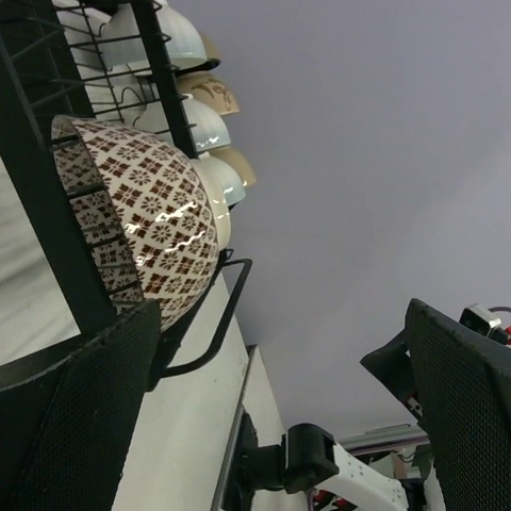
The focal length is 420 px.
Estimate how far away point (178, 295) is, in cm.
18.6
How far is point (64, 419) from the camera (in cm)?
8.7
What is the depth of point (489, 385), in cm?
7.9
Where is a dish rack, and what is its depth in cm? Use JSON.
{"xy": [15, 106], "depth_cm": 15.7}
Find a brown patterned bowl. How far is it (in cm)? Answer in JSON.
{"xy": [138, 199], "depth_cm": 16.6}
